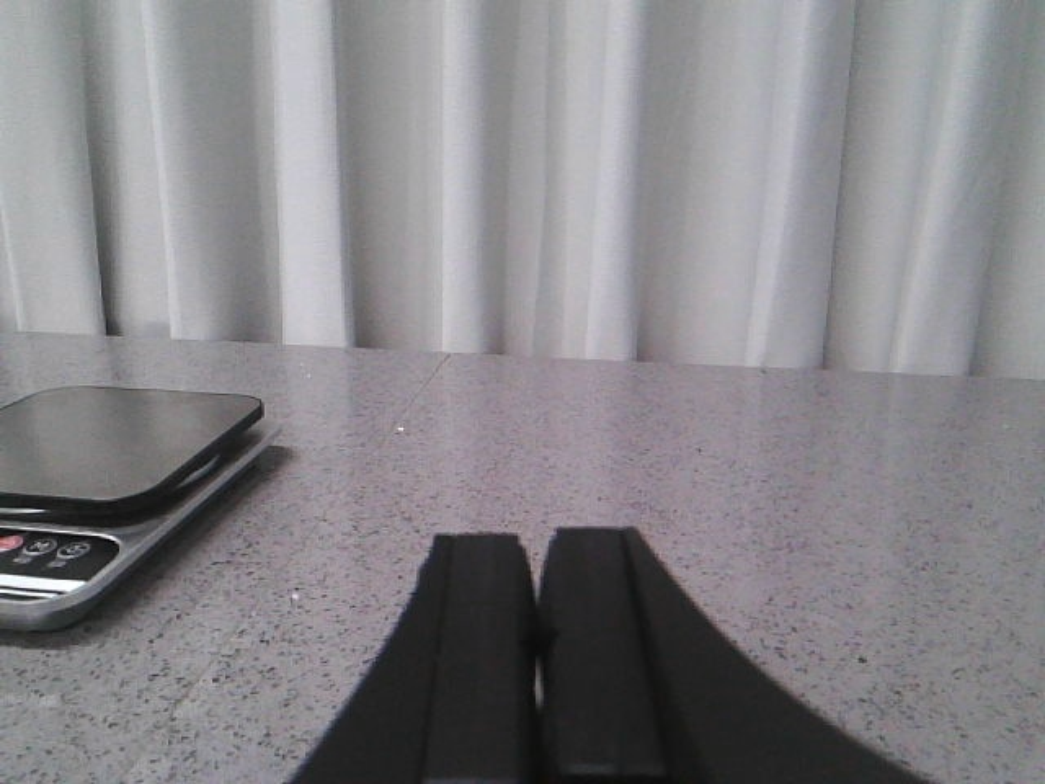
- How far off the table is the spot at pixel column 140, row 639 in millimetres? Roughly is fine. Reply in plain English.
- It's 0 mm up.
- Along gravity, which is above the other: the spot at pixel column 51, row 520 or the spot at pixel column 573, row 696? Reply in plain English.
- It's the spot at pixel column 573, row 696.
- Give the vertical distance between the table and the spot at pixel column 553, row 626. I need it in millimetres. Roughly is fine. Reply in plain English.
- Its height is 135 mm.
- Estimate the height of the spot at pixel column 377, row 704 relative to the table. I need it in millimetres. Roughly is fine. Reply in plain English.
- Its height is 137 mm.
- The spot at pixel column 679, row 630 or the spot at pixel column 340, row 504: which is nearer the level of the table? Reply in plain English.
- The spot at pixel column 340, row 504 is lower.
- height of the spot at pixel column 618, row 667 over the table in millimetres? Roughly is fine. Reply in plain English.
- It's 136 mm up.
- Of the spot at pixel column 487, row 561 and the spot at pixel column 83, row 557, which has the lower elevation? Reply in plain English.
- The spot at pixel column 83, row 557 is lower.
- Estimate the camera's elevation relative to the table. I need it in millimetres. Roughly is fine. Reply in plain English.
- It's 185 mm up.
